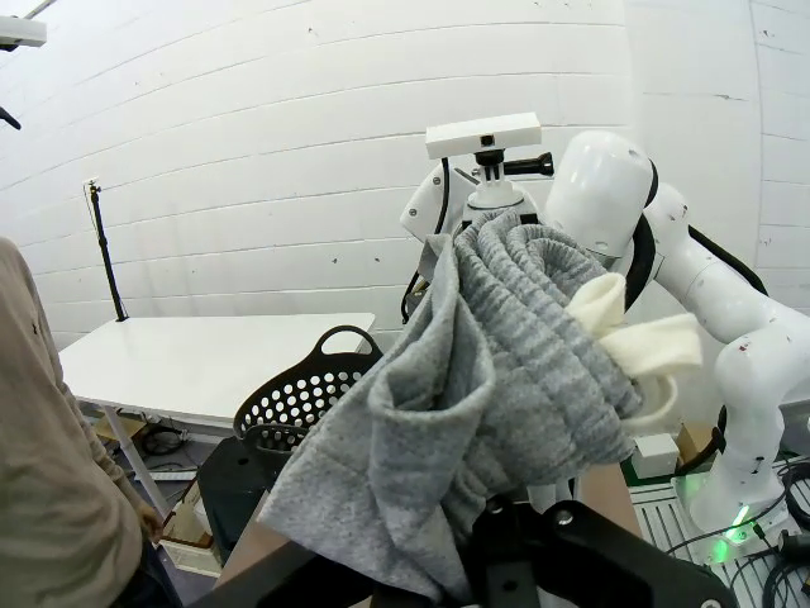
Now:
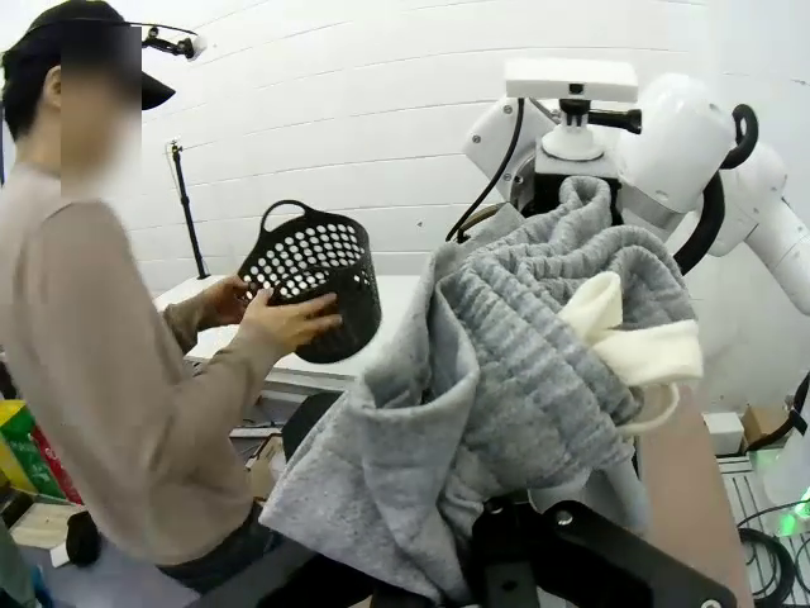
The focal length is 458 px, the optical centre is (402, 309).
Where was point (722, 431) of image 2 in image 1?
[656, 453]
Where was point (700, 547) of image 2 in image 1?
hidden
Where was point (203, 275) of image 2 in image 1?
[121, 317]
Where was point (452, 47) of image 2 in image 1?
[363, 81]
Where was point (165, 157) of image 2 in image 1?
[83, 198]
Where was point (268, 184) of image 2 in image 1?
[185, 224]
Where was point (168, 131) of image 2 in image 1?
[87, 171]
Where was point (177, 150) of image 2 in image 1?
[96, 190]
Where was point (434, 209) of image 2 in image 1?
[348, 245]
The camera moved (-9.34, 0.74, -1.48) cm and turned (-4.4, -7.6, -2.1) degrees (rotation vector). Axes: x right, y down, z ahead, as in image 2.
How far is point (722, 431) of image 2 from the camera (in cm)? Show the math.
Match in image 1: (656, 453)
Lens distortion: too large to triangulate
Depth ≈ 137.8 cm
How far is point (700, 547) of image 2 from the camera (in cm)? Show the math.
Match in image 1: hidden, so can't triangulate
Depth ≈ 46.7 cm
